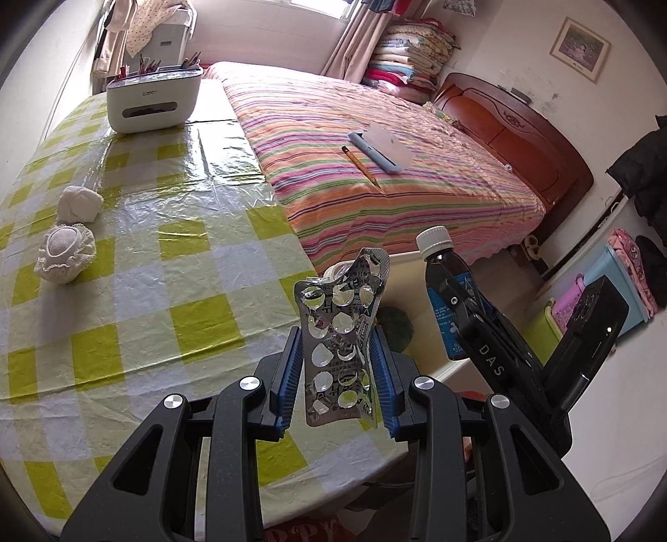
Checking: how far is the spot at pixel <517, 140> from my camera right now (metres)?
1.515 metres.

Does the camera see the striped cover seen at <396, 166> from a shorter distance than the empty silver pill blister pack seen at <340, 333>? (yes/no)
No.

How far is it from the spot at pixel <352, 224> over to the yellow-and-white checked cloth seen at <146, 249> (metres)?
0.319 metres.

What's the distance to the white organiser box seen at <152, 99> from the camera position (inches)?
11.5 inches.

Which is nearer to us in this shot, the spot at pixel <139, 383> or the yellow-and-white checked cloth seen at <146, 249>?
The spot at pixel <139, 383>.

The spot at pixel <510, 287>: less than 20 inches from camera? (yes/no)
No.

